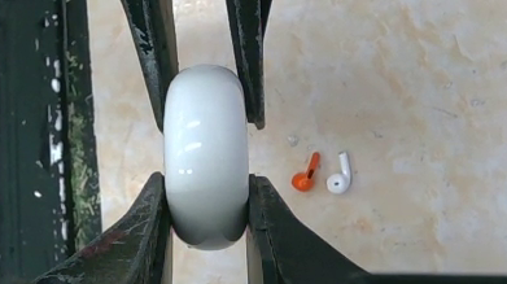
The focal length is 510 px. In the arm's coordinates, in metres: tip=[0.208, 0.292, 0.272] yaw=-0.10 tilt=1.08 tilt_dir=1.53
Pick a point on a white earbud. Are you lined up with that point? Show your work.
White earbud: at (337, 182)
Spot straight below the gripper: (219, 184)
Gap right in the picture ≈ 0.061 m
Gap up in the picture ≈ 0.019 m
Picture right, in the arm's axes = (cos(yaw), sin(yaw)) = (cos(-0.10), sin(-0.10)) = (0.995, -0.100)
Picture up, in the arm's axes = (-sin(yaw), cos(yaw)) = (0.100, 0.995)
Move = gap right × picture right + gap up × picture up = 0.061 × (0.995, -0.100) + 0.019 × (0.100, 0.995) = (0.063, 0.013) m
Goal = tip + move = (0.208, 0.292) + (0.063, 0.013) = (0.271, 0.305) m
Distance to move = √(0.063² + 0.013²) = 0.064 m
Lined up (within 0.02 m)? 0.064 ≥ 0.02, so no
